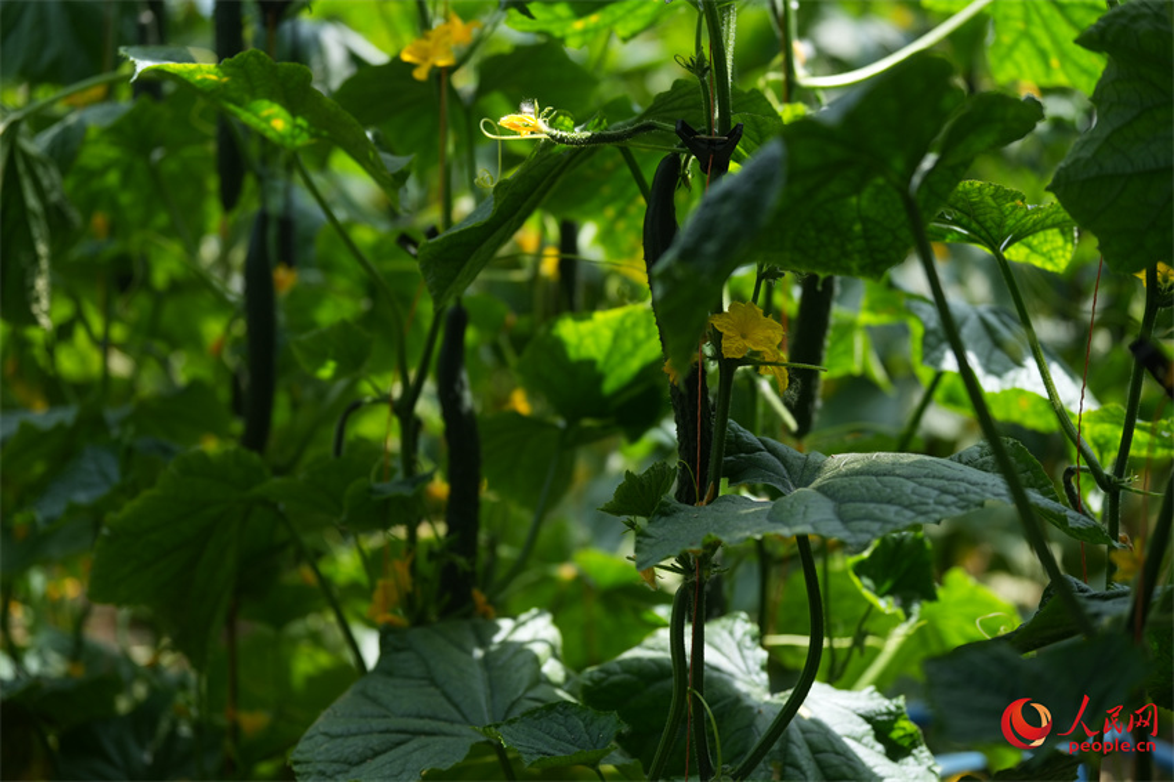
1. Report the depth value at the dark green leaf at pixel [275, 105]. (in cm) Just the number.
113.5
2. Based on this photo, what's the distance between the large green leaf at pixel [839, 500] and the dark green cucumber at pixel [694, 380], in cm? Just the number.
13.8
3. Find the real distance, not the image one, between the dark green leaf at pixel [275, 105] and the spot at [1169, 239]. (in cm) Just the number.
66.7
